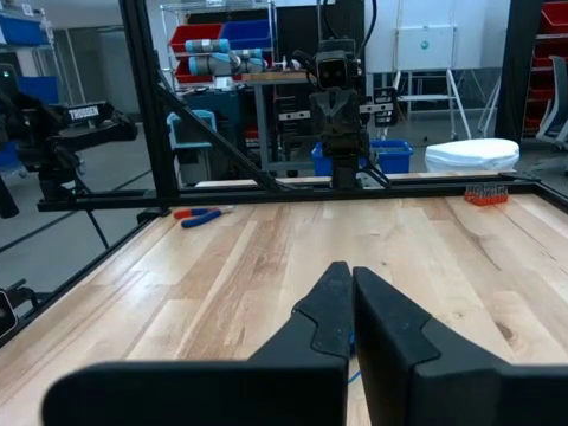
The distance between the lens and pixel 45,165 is 80.6 centimetres.
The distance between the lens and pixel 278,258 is 53.5 centimetres.
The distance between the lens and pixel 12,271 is 239.9 centimetres.
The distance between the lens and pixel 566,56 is 383.3 centimetres.
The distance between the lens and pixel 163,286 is 49.1 centimetres.
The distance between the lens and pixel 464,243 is 52.5 centimetres.
